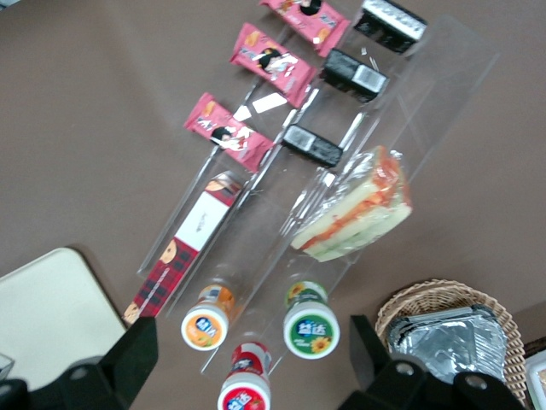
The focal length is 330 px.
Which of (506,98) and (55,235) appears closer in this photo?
(506,98)

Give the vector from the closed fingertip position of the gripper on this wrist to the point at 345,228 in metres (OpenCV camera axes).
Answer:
(0.078, -0.031, 0.170)

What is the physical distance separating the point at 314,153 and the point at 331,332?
0.198m

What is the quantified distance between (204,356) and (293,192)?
334 millimetres

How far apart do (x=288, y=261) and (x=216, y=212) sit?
0.115 metres

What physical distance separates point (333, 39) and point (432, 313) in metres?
0.424

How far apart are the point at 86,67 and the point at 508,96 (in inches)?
26.21

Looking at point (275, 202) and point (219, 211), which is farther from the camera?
point (275, 202)

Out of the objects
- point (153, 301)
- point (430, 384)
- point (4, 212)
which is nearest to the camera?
point (430, 384)

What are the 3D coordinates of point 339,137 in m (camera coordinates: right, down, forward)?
(0.100, -0.107, 0.521)

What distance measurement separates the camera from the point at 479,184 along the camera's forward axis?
1.729ft

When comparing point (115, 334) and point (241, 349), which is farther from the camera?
point (115, 334)

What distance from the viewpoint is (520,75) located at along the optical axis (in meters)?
0.500

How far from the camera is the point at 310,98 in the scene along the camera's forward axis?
1.633 feet

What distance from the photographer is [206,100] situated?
46.4cm

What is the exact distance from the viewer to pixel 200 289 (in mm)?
560

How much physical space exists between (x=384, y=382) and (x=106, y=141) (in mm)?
563

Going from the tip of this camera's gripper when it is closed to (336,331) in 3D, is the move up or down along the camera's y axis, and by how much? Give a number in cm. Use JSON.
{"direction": "down", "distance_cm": 7.3}

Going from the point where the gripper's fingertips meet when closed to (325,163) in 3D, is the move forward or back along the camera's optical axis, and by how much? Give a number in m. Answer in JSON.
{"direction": "forward", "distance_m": 0.239}

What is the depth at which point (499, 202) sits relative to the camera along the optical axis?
530mm

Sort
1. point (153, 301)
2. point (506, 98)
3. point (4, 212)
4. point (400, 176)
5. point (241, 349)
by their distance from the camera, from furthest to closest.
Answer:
point (4, 212) → point (506, 98) → point (153, 301) → point (241, 349) → point (400, 176)

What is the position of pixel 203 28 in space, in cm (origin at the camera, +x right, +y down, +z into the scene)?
(-11.4, -27.4, 50.6)

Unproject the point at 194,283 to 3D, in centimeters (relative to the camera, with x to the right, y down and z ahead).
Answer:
(-13.9, 13.2, 55.8)

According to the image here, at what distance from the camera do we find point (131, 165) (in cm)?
53.9

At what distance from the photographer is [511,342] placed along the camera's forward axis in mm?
507

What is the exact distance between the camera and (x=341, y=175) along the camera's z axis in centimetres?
39.7

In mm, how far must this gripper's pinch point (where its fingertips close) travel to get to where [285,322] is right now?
192
